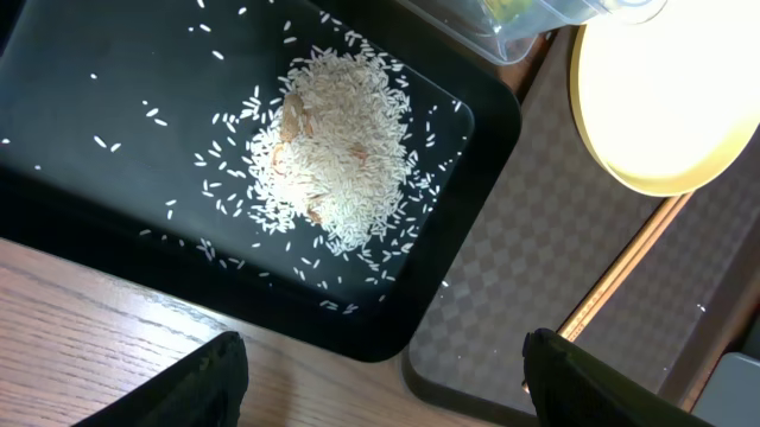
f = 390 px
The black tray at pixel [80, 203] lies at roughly 213 mm from the camera.
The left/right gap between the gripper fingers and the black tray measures 168 mm to the left.
